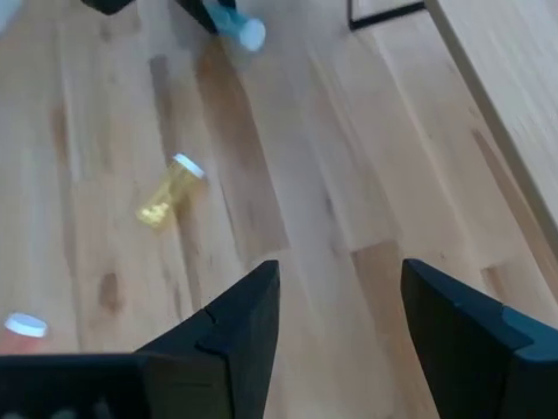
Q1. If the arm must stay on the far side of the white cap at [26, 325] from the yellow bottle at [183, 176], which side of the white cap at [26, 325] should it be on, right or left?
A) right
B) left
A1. B

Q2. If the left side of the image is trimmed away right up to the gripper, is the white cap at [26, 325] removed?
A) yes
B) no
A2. A

